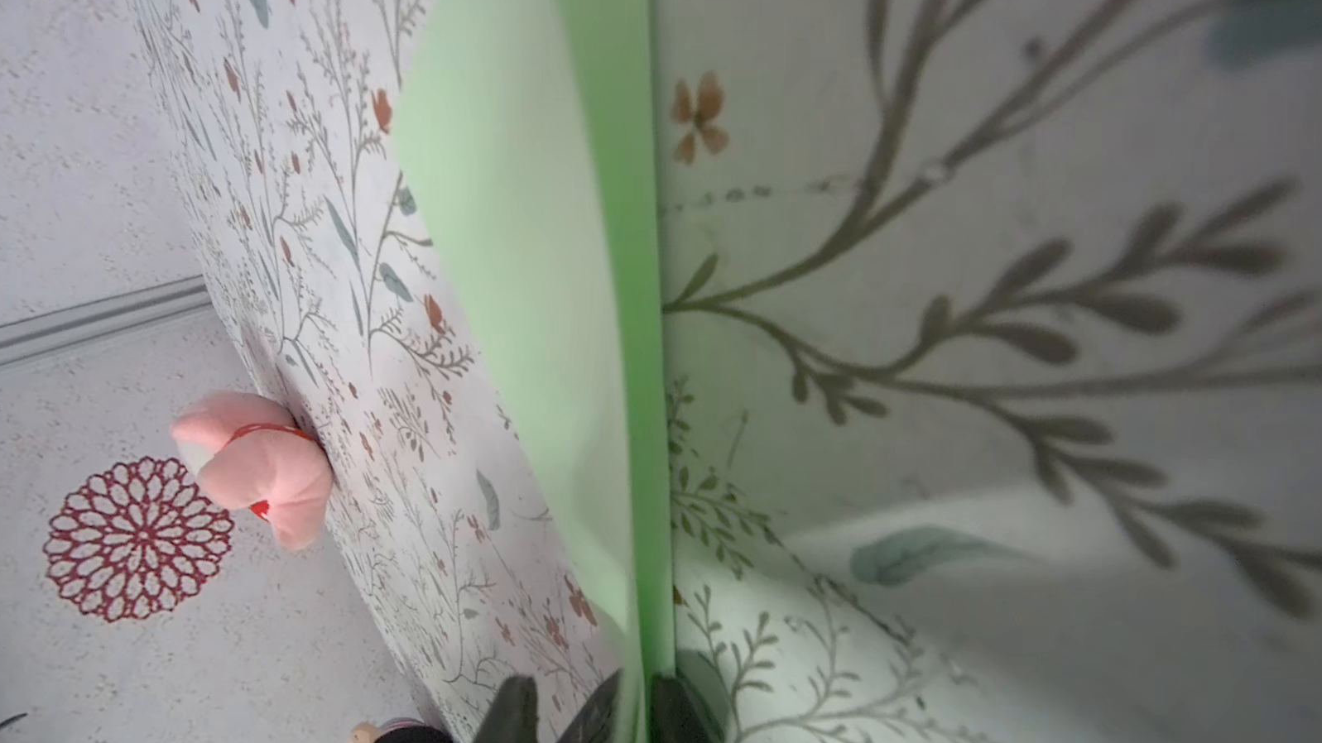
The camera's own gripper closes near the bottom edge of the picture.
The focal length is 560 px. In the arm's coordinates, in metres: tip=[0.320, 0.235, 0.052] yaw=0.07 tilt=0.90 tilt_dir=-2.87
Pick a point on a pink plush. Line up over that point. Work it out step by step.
Pink plush: at (259, 463)
Where the gripper would land: (724, 589)
Error right in the image: about -0.344 m
Error up in the image: about -0.176 m (measured in the arm's xy plane; from this camera angle, the point appears above the landing spot)
Image right, in the arm's axes = (cos(yaw), sin(yaw)) = (cos(0.07), sin(0.07)) = (0.998, 0.070)
Image up, in the arm's axes = (-sin(yaw), cos(yaw)) = (-0.070, 0.998)
Move = error right * image right + error up * image up = -0.344 * (0.998, 0.070) + (-0.176) * (-0.070, 0.998) = (-0.331, -0.200) m
New position = tip + move = (0.320, 0.235) + (-0.331, -0.200) = (-0.011, 0.035) m
Distance to move = sqrt((-0.331)^2 + (-0.200)^2) = 0.387 m
Lined up already (within 0.02 m)? 0.387 >= 0.02, so no
